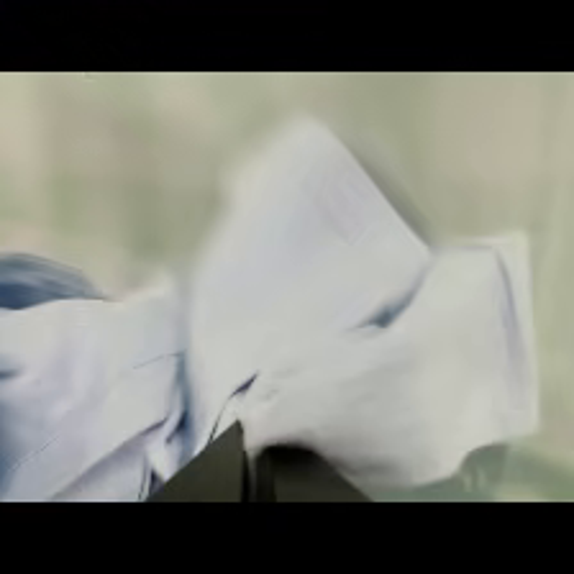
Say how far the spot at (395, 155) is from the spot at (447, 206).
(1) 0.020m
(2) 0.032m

(2) 0.032m

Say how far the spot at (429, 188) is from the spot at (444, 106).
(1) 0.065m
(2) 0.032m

(2) 0.032m

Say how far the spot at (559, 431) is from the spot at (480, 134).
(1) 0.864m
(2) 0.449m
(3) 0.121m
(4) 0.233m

(3) 0.121m

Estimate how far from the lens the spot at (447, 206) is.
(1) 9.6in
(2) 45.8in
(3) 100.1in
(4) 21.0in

(1) 9.6in

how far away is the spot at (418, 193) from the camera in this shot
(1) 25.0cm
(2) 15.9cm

(1) 25.0cm

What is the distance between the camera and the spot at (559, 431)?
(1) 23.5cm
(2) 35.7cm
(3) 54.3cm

(1) 23.5cm

